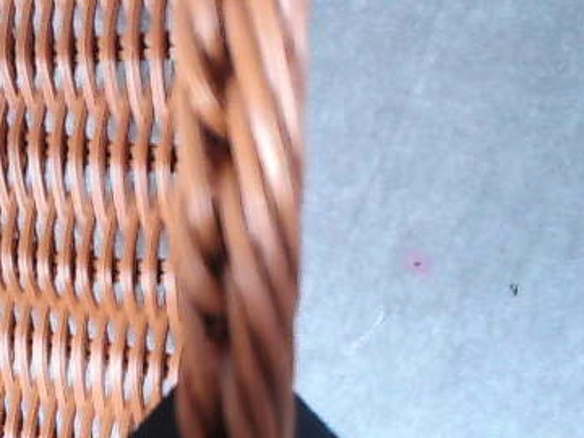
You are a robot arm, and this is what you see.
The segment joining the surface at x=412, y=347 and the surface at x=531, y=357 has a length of 45 mm.
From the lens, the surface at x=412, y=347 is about 302 mm away.
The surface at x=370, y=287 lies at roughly 303 mm from the camera.
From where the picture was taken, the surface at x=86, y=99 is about 189 mm away.
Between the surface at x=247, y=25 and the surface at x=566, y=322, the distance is 244 mm.
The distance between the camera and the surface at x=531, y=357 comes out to 293 mm.
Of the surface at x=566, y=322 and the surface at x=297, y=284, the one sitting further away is the surface at x=566, y=322.
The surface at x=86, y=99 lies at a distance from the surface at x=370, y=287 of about 155 mm.
